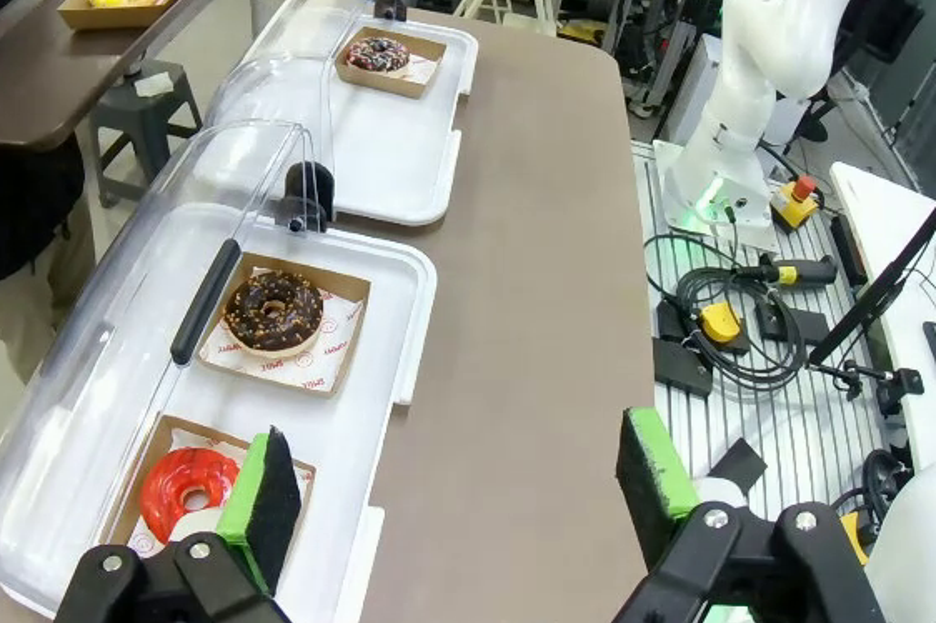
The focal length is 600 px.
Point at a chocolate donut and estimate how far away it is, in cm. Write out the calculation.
Position in the image: (375, 54)
Edge pixels: (348, 54), (408, 54)
Apparent size = 408 - 348 = 60 px
True size ~ 8.9 cm
Distance from the camera = focal length * true size / apparent size = 600 * 8.9 / 60 = 89.0 cm
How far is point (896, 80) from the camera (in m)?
2.57
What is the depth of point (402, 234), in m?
0.68
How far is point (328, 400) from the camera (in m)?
0.53
